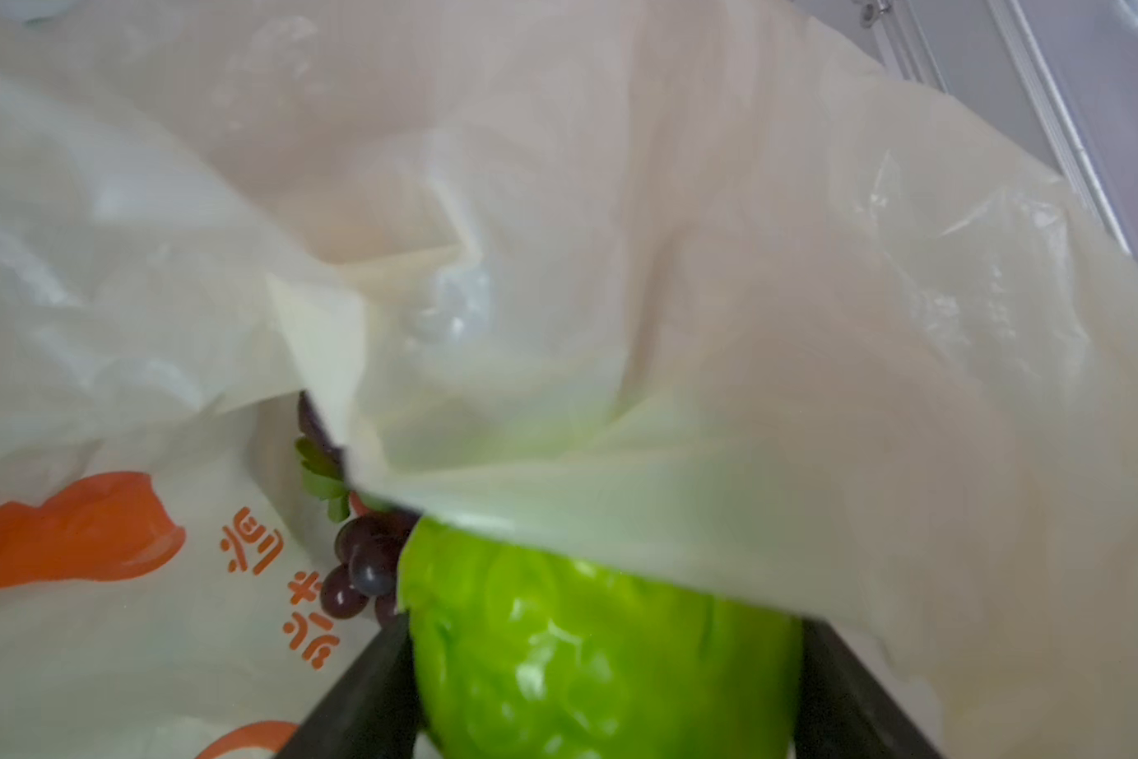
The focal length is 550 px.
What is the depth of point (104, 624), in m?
0.149
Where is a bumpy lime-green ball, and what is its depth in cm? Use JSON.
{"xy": [596, 677], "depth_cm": 6.8}
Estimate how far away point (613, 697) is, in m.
0.067
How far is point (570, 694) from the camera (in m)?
0.068
